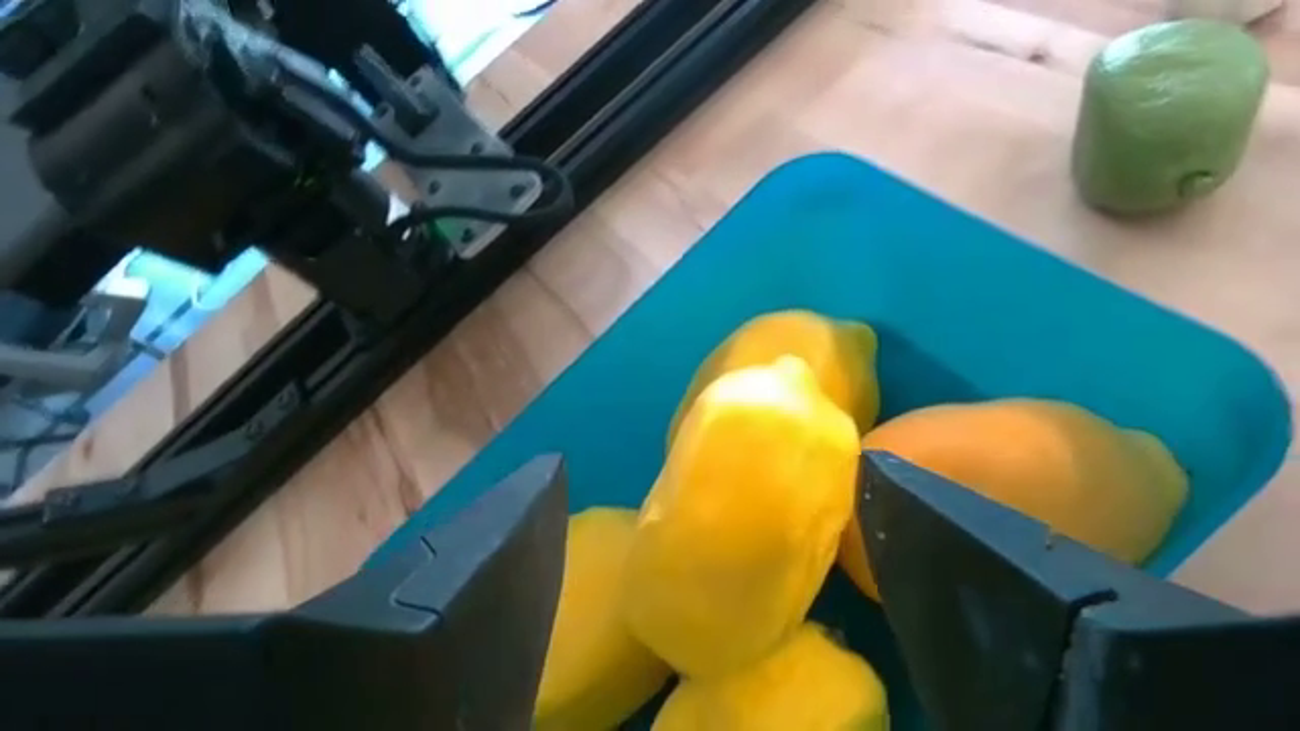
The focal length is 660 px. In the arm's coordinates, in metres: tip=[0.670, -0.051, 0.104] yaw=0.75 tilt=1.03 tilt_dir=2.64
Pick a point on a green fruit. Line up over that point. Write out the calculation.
Green fruit: pixel (1175, 80)
Where the gripper would land: (783, 533)
Gap right in the picture ≈ 0.111 m
Gap up in the picture ≈ 0.116 m
Picture right, in the arm's axes = (cos(yaw), sin(yaw)) = (cos(0.75), sin(0.75)) = (0.732, 0.682)
Picture up, in the arm's axes = (-sin(yaw), cos(yaw)) = (-0.682, 0.732)
Move = gap right × picture right + gap up × picture up = 0.111 × (0.732, 0.682) + 0.116 × (-0.682, 0.732) = (0.002, 0.161) m
Target = tip + move = (0.670, -0.051) + (0.002, 0.161) = (0.672, 0.110) m
Distance to move = √(0.002² + 0.161²) = 0.161 m
Lined up before the move (within 0.02 m)? 0.161 ≥ 0.02, so no
